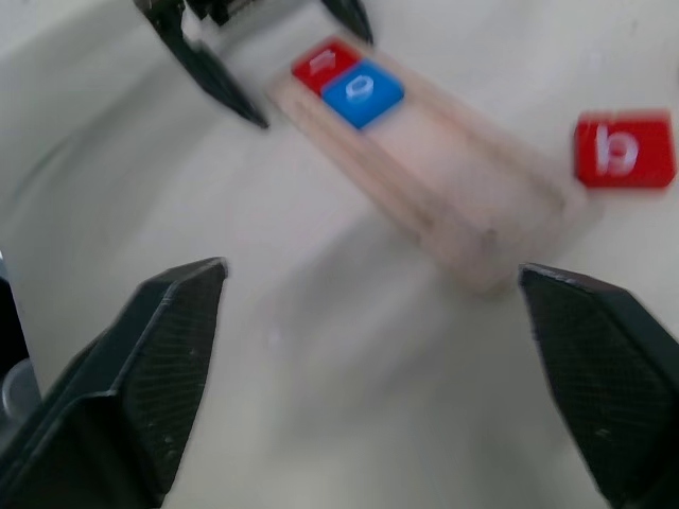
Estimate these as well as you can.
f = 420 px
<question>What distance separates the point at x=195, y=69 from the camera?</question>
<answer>Around 22.0cm.</answer>
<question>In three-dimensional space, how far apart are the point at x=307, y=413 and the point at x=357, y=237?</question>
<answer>Around 7.2cm.</answer>
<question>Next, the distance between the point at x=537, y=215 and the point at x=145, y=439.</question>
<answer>Around 14.5cm.</answer>
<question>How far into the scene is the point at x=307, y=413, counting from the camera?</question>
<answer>Around 14.4cm.</answer>
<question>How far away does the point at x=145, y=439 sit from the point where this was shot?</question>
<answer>Around 6.1cm.</answer>
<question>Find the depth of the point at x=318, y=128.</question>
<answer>Around 20.8cm.</answer>
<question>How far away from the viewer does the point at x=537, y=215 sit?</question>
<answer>Around 15.5cm.</answer>
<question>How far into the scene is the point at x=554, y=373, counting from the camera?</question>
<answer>Around 8.6cm.</answer>
